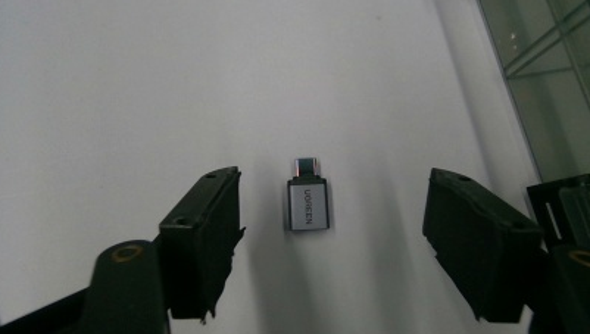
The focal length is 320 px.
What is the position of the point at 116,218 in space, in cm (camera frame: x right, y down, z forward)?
(-6.6, 1.9, 12.0)

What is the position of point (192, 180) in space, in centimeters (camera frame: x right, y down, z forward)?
(-3.9, 0.5, 12.3)

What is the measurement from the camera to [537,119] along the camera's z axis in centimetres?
11.4

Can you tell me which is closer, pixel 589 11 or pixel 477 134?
pixel 589 11

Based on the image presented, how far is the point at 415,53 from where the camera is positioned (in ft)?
0.437

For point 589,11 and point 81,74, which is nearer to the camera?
point 589,11

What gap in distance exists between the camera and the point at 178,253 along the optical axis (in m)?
0.061

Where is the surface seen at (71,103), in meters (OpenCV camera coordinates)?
(-0.091, -0.026, 0.130)

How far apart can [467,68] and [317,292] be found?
0.109 meters

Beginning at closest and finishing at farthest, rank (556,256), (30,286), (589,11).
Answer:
(556,256)
(589,11)
(30,286)

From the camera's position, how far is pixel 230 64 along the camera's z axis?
0.437ft

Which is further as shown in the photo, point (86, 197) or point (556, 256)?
point (86, 197)

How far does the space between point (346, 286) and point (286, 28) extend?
0.107 metres

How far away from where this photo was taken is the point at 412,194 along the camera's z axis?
0.396 ft

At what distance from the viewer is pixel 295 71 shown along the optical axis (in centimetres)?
13.2

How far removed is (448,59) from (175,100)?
11.4 centimetres

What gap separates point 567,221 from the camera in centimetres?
9.8

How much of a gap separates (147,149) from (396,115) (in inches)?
3.91

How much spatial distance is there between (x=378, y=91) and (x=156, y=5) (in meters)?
0.103

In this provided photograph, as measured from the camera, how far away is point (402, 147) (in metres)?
0.124

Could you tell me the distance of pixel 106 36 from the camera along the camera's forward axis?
0.137 metres

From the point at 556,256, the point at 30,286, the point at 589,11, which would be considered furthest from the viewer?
the point at 30,286

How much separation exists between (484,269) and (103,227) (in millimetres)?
124
